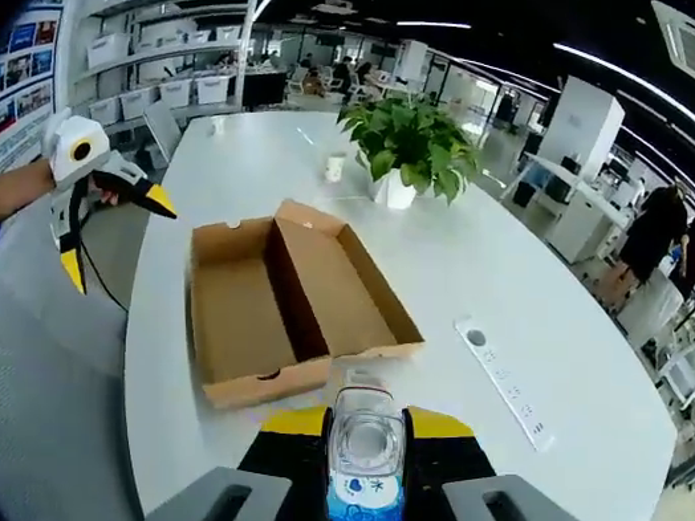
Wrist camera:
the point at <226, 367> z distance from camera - 35.1 cm.
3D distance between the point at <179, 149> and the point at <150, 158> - 153.9 cm.
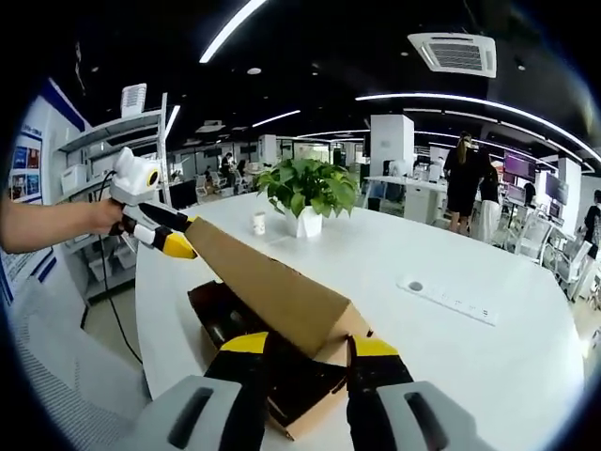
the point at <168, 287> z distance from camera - 45.5 cm.
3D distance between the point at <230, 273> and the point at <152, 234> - 13.7 cm.
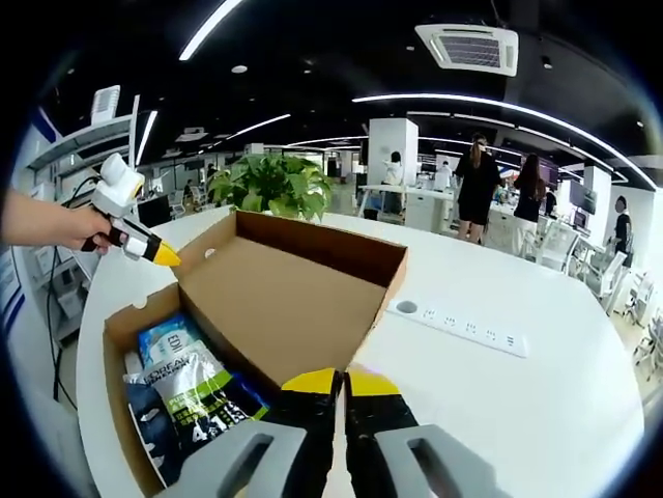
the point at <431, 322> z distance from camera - 35.5 cm.
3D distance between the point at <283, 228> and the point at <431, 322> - 28.9 cm.
